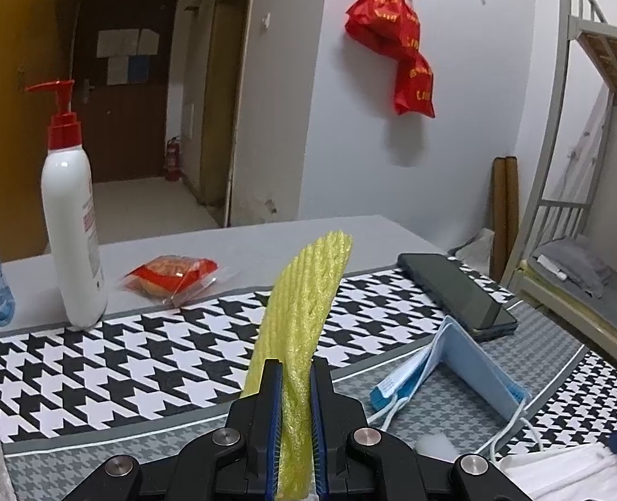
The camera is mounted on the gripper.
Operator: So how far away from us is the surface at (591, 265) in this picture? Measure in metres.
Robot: 1.196 meters.
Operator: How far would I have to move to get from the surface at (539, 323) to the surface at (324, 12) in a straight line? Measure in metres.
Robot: 1.249 meters.
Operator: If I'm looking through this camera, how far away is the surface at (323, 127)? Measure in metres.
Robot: 1.306 meters.
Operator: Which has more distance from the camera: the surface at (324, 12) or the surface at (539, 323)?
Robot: The surface at (324, 12).
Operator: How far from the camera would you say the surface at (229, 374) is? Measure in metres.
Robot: 0.234 meters.
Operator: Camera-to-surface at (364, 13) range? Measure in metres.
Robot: 1.063 meters.
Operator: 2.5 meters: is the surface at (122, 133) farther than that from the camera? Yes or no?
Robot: Yes.
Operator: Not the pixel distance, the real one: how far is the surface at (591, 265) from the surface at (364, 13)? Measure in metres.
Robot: 1.419 meters.
